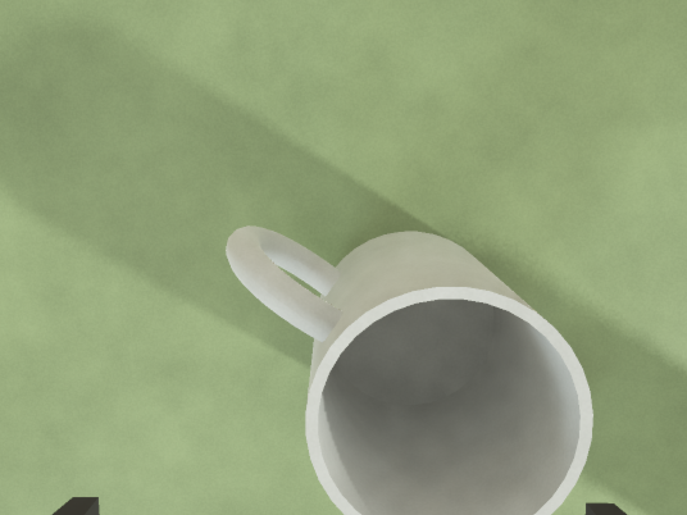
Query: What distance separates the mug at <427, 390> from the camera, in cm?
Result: Looks like 27.3 centimetres.
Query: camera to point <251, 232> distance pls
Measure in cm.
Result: Point <251, 232> sits about 20.8 centimetres away.
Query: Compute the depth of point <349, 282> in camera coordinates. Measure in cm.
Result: Maybe 21.8 centimetres.
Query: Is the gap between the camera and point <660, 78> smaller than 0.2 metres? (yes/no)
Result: no
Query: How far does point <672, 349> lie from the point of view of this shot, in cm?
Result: Roughly 27.5 centimetres from the viewpoint.
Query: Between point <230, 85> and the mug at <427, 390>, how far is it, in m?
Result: About 0.135 metres, straight-line.
